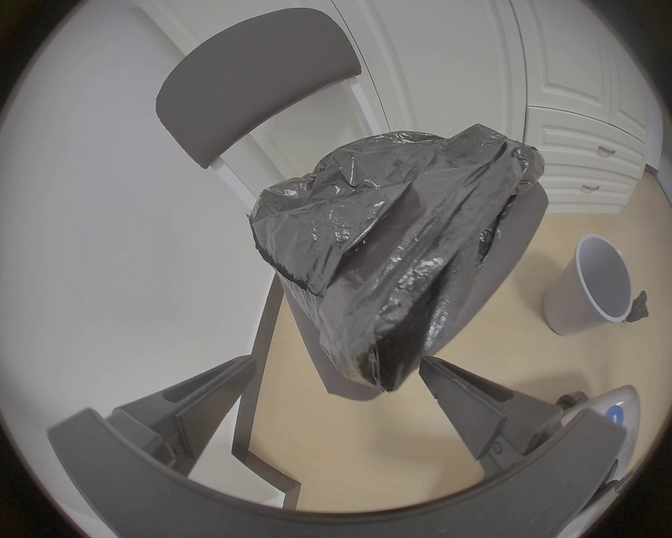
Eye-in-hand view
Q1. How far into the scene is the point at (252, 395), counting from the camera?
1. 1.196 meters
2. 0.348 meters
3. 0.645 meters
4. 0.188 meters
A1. 3.

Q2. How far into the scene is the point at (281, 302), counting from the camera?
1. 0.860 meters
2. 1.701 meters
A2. 1.

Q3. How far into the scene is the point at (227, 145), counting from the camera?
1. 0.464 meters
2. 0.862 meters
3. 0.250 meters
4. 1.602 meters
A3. 3.

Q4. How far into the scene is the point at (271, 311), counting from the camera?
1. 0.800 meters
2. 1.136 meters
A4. 1.

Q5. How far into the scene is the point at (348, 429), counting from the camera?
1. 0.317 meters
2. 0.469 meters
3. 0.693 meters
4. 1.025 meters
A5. 2.

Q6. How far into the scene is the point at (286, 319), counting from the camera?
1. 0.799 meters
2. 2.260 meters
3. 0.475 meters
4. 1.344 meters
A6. 1.

